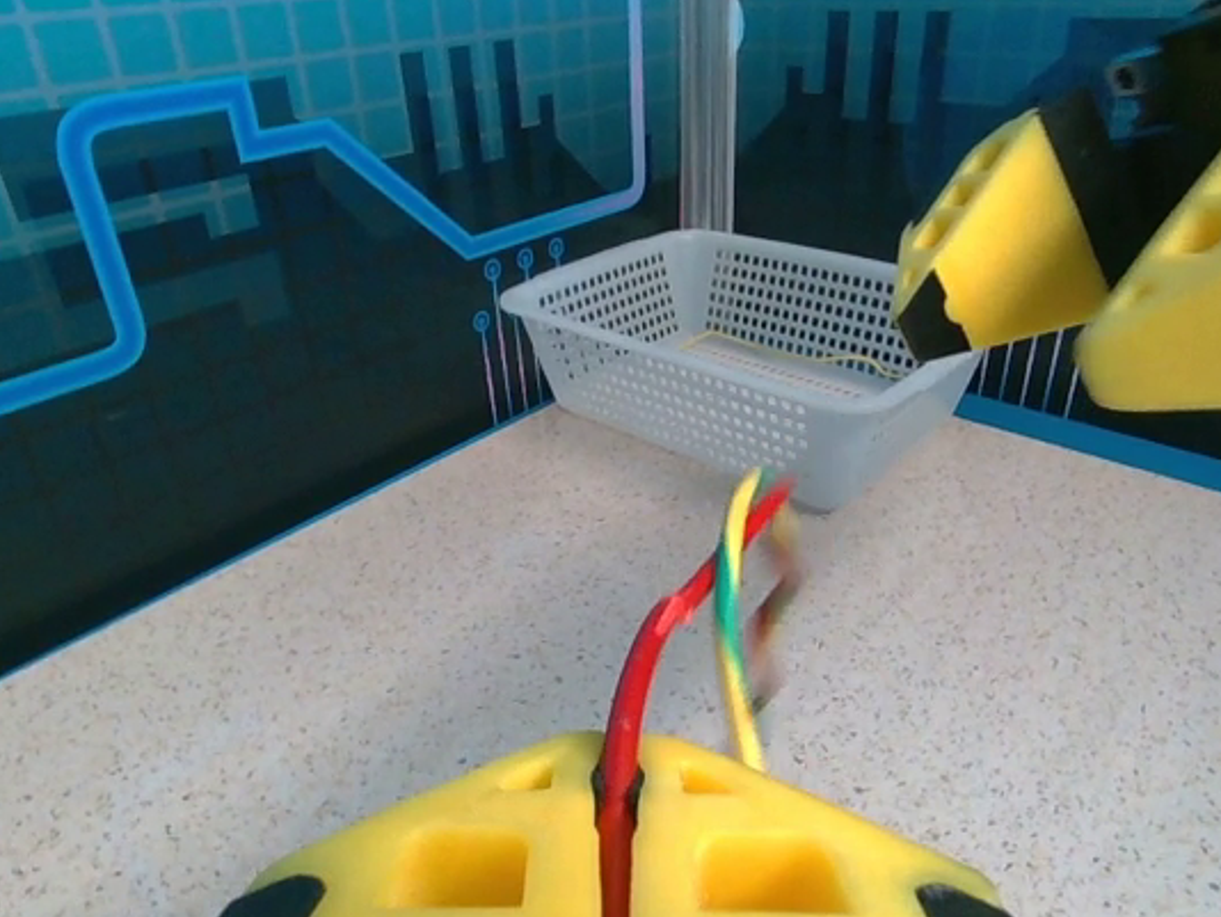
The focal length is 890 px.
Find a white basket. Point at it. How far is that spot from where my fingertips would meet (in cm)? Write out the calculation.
Where the fingertips would meet: pixel (617, 785), depth ≈ 9.3 cm
White basket: pixel (693, 328), depth ≈ 87.5 cm
Forward = object depth − fingertip depth = 87.5 − 9.3 = 78.2 cm
Right of the fingertips ≈ 8.5 cm
Down from the fingertips ≈ -16.2 cm
Distance = √(forward² + right² + down²) = √(78.2² + 8.5² + (-16.2)²) = 80.3 cm
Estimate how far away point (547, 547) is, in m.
0.599
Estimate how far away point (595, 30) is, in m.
0.733
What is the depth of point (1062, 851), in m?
0.379
